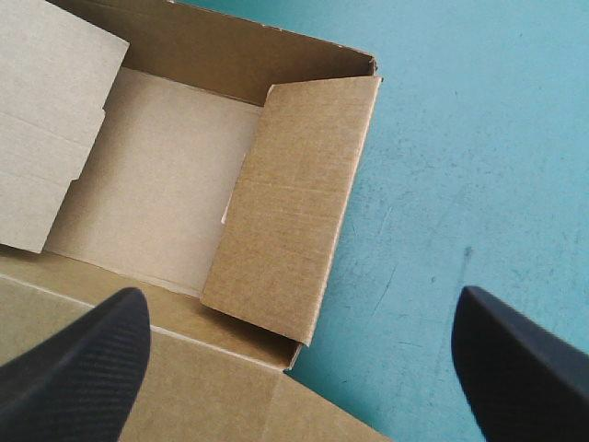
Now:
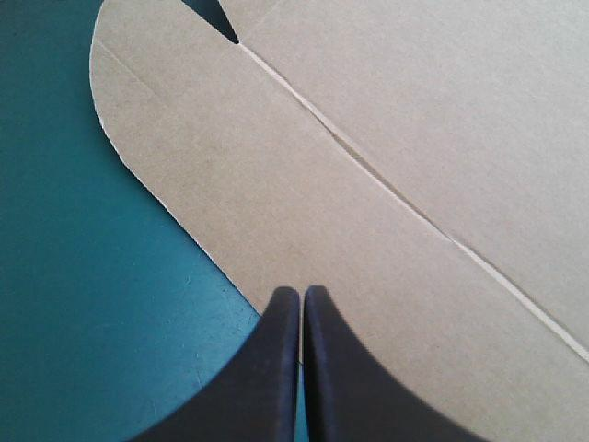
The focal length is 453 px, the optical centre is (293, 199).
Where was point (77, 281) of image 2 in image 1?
out of view
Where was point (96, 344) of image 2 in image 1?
out of view
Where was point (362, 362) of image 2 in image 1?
on the gripper
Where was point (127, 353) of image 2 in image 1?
out of view
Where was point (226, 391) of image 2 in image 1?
on the gripper
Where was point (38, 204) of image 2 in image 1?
out of view
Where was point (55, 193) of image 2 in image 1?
out of view
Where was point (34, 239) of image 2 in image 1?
out of view
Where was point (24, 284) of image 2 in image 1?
out of view
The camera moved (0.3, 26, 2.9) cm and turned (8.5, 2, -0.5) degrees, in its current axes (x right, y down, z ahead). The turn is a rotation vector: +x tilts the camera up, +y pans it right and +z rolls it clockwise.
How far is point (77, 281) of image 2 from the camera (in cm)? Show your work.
Match in image 1: out of view, so can't triangulate
Depth by eye ≈ 25.1 cm
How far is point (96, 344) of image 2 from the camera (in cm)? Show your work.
Match in image 1: out of view, so can't triangulate
Depth by eye ≈ 23.9 cm
